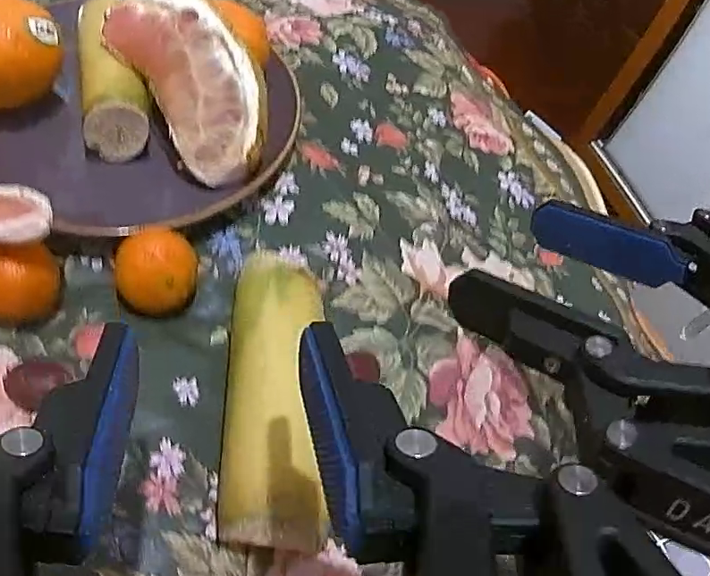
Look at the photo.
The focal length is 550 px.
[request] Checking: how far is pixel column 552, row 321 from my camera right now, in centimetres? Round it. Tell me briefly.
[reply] Pixel column 552, row 321 is at a depth of 14 centimetres.
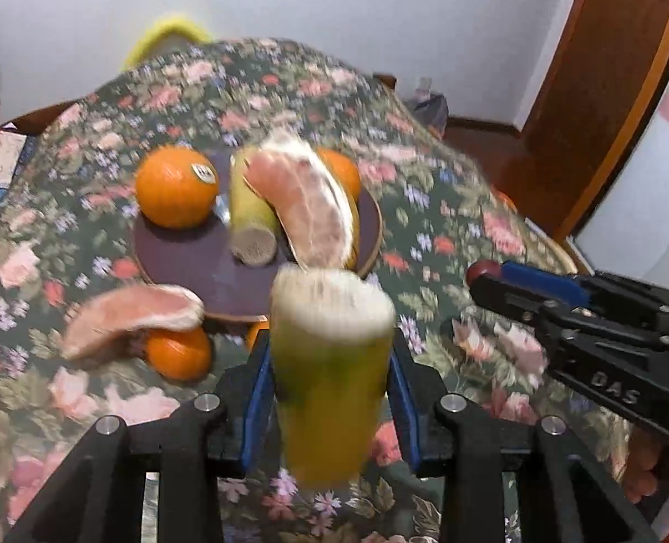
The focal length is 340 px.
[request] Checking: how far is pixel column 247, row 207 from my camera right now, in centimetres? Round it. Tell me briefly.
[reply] Pixel column 247, row 207 is at a depth of 23 centimetres.
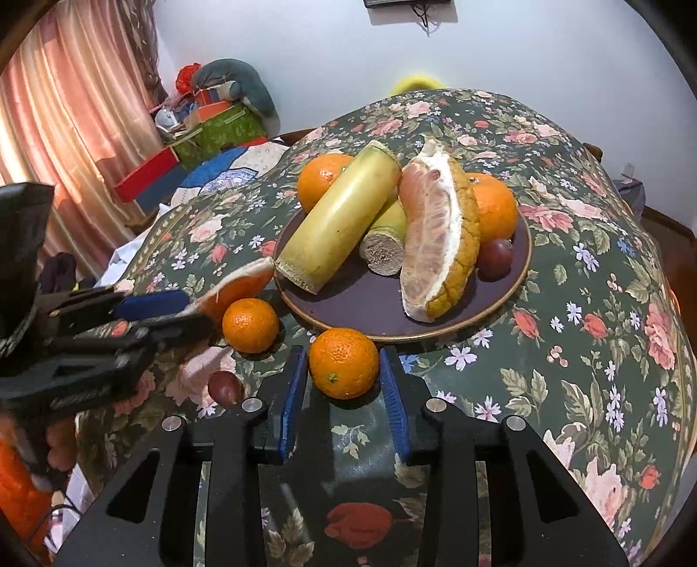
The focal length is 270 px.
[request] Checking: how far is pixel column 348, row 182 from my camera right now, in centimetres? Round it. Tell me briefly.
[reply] Pixel column 348, row 182 is at a depth of 17 centimetres.
